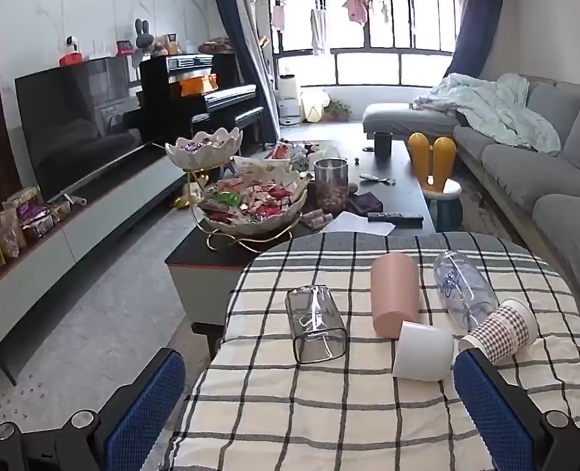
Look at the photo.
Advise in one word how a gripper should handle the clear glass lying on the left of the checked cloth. Gently
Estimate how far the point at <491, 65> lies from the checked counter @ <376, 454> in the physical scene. about 145.6 inches
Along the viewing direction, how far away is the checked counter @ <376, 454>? about 10.5 inches
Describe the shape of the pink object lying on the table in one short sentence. It is shaped like a cylinder.
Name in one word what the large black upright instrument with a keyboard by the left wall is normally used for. Music
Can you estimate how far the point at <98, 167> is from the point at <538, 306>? about 89.0 inches
